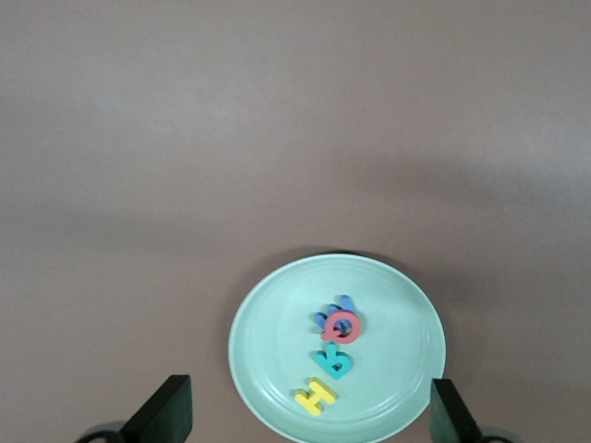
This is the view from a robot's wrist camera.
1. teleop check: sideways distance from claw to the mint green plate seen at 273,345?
left 5.3 centimetres
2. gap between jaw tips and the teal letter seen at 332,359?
~23.2 centimetres
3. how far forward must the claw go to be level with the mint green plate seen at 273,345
~22.6 centimetres
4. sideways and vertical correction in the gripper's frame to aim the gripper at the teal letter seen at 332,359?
right 0.5 centimetres / down 6.8 centimetres
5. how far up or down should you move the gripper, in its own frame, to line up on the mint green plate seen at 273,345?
down 5.5 centimetres
